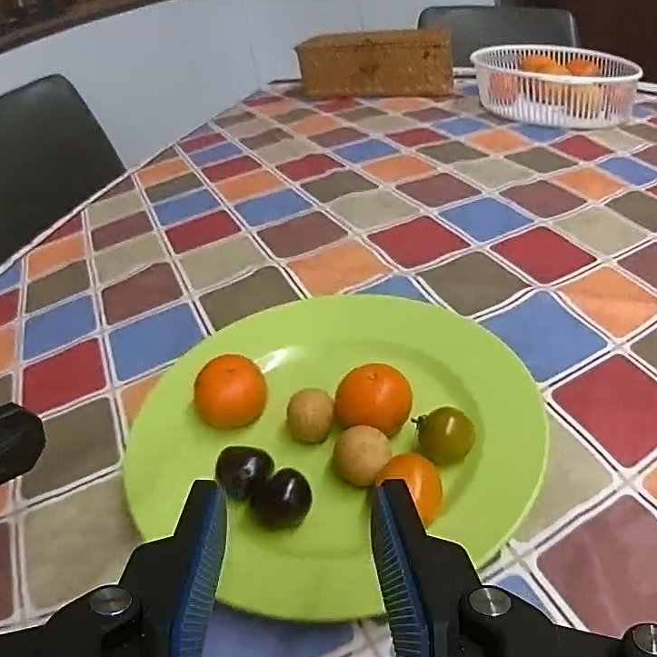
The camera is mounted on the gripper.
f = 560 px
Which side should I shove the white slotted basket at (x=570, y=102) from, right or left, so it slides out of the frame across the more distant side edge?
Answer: Right.
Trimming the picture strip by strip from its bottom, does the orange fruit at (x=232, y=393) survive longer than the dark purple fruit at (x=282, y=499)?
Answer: Yes.
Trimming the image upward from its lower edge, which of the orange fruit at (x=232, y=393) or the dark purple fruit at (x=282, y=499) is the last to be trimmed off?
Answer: The orange fruit.
